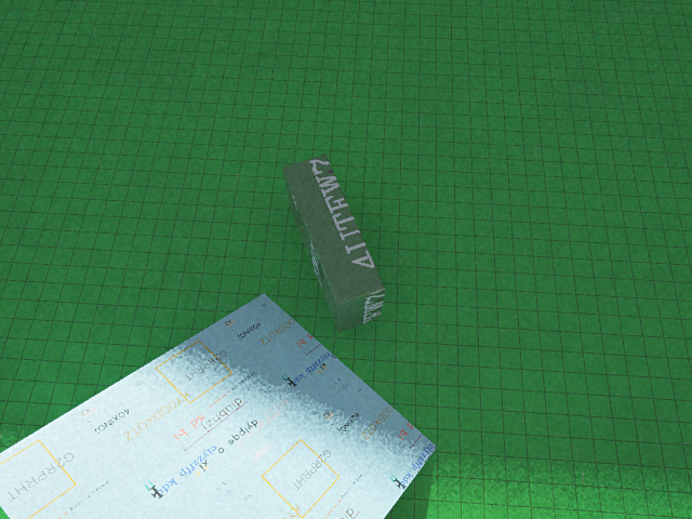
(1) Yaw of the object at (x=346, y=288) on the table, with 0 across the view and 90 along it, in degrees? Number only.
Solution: 69
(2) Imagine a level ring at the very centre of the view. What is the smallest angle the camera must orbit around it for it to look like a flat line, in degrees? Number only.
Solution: 65
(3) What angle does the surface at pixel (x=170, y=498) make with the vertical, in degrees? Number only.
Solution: 60
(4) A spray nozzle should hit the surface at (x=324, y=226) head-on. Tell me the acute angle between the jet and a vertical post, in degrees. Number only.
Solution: 0
